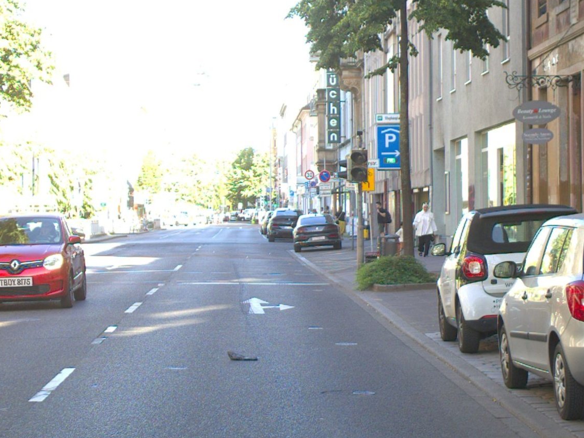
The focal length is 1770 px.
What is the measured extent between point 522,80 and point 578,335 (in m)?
28.6

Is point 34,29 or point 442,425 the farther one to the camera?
point 34,29

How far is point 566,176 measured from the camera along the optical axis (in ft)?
117

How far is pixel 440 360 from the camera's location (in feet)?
59.7

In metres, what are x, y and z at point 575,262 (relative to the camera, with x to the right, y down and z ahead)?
(2.10, 0.32, 13.11)

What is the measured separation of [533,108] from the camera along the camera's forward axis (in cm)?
3927

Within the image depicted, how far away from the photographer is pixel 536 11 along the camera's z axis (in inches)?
1523

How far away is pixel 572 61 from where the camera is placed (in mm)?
35122

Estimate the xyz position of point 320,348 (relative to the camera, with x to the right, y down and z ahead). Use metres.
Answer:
(0.31, 1.42, 19.44)

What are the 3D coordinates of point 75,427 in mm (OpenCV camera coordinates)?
(-1533, 1463, 12472)

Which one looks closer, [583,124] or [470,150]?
[583,124]

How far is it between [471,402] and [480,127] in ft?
111

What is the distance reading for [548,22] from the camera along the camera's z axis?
38.1 m

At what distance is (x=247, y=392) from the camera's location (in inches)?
585

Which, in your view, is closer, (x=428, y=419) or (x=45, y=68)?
(x=428, y=419)

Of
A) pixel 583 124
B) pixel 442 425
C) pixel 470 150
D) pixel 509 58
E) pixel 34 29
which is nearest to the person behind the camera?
pixel 442 425

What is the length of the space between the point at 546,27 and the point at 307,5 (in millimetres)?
6057

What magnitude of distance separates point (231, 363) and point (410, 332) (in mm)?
5091

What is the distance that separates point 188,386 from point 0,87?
105 feet

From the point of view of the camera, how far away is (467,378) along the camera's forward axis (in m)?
16.5

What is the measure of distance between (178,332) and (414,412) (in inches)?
324

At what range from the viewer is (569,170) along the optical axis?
35621 millimetres

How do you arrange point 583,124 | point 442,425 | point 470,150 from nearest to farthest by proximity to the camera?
1. point 442,425
2. point 583,124
3. point 470,150
